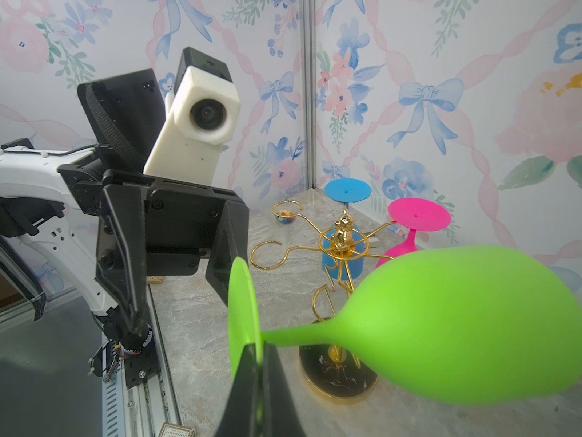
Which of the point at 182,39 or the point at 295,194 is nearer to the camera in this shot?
the point at 182,39

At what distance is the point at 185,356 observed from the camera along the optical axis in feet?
1.721

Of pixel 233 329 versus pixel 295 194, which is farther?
pixel 295 194

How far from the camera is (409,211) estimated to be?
1.225ft

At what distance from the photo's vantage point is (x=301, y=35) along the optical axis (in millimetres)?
797

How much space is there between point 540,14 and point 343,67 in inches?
16.46

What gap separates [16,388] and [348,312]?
0.783 meters

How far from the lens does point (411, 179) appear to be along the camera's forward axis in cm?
73.0

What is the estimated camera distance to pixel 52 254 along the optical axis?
0.356m

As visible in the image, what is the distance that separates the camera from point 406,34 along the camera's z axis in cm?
60.5

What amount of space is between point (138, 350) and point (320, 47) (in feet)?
3.109

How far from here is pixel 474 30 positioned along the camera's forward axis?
518 millimetres

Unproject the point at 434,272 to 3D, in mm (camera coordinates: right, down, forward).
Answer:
(73, 26, 137)

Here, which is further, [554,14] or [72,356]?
[72,356]

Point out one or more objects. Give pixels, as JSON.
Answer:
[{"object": "pink glass", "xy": [419, 217]}, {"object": "blue glass", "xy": [346, 189]}, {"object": "wine glass rack", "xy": [341, 234]}]

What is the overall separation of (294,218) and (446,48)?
569 millimetres

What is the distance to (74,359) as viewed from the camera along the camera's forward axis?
52.0 cm

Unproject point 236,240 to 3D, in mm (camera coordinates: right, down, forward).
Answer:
(-36, 13, 156)
